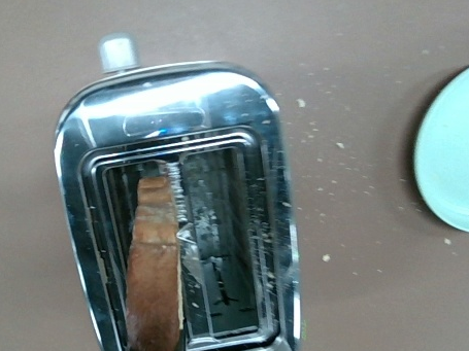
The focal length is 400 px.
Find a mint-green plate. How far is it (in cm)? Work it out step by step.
Pixel: (462, 145)
Edge pixels: (461, 73), (461, 229)
Size in pixels = 229 - 73 = 156 px
Physical size: about 17.5 cm
Depth = focal length * physical size / size in pixels = 400 * 17.5 / 156 = 44.9 cm
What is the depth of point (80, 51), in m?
0.404
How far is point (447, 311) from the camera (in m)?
0.508
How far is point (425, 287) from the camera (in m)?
0.497
